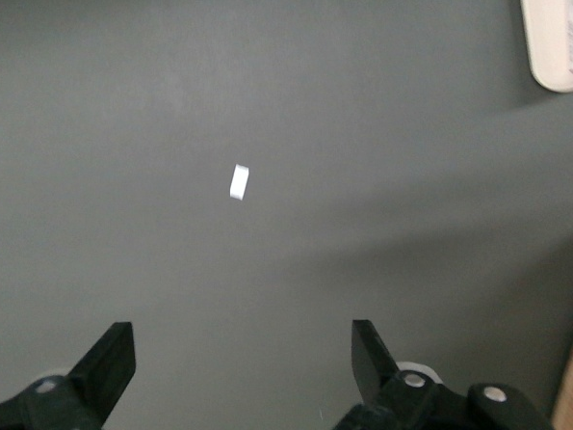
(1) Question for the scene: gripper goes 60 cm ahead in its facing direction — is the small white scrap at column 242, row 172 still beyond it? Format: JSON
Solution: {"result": false}
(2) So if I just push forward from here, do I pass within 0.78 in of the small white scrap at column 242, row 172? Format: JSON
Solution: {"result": false}
